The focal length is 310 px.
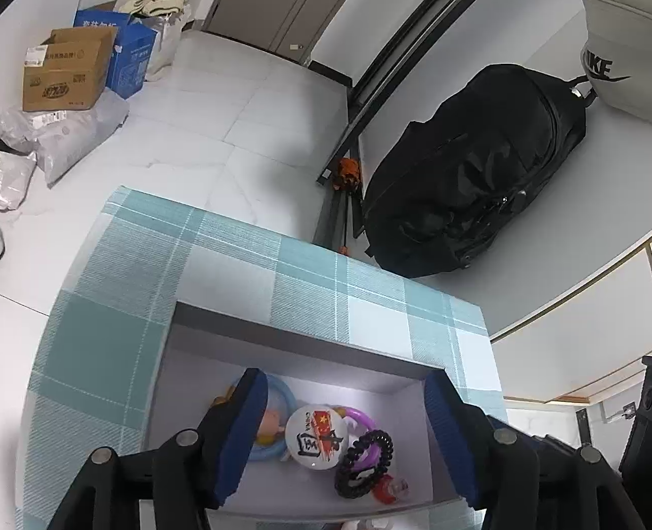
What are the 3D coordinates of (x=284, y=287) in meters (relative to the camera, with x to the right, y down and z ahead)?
(-0.035, 0.019, 0.258)

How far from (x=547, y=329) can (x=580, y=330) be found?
10.2 cm

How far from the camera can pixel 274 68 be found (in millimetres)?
1736

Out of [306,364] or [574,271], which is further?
[574,271]

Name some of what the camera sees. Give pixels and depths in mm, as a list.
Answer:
- checked tabletop (264, 279): 252 mm
- grey box (295, 345): 173 mm
- badge (316, 436): 167 mm

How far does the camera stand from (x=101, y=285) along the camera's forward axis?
176 millimetres

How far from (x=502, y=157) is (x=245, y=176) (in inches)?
31.80

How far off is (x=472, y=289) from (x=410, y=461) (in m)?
0.400

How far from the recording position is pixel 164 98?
103.2cm

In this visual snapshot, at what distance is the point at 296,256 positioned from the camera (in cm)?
28.5

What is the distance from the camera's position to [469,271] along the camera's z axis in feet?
1.762

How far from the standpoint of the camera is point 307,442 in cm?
16.3

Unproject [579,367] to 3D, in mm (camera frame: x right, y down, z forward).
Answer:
(695, 261, 610)

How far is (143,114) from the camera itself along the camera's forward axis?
0.921 metres

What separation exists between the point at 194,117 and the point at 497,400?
127.0cm

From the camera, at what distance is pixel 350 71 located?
6.713ft

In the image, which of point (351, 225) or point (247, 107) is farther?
point (247, 107)
